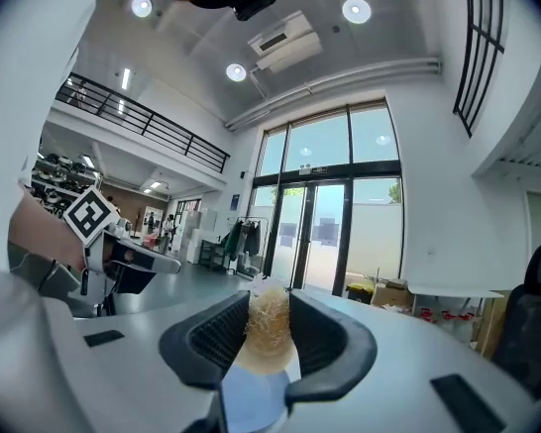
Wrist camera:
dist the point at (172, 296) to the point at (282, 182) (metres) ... 3.044
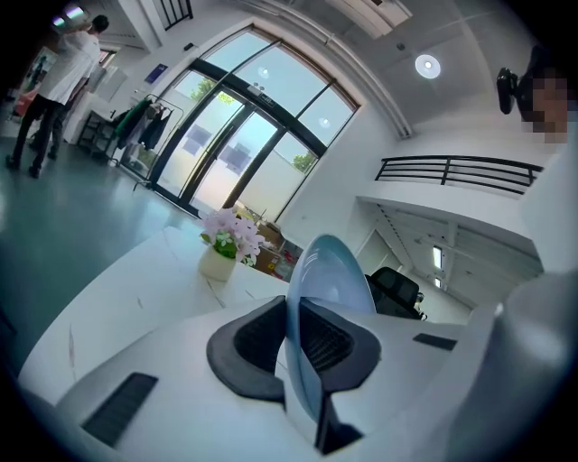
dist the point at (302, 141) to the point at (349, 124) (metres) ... 1.165
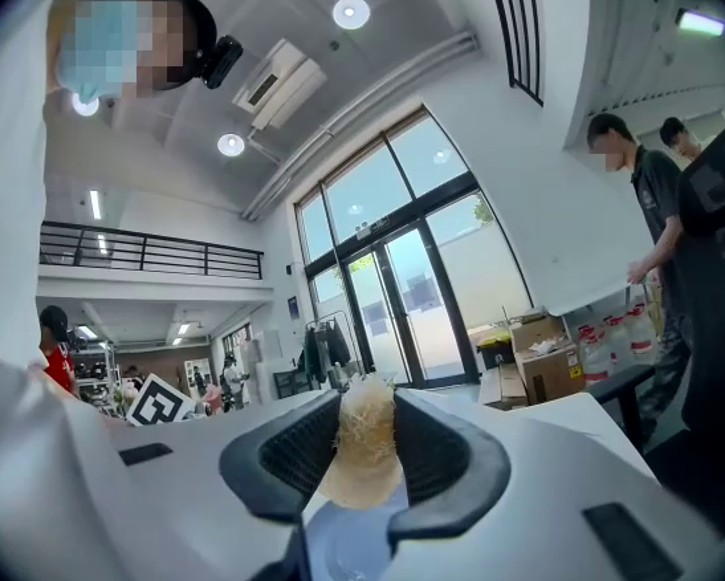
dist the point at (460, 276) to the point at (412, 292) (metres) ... 0.697
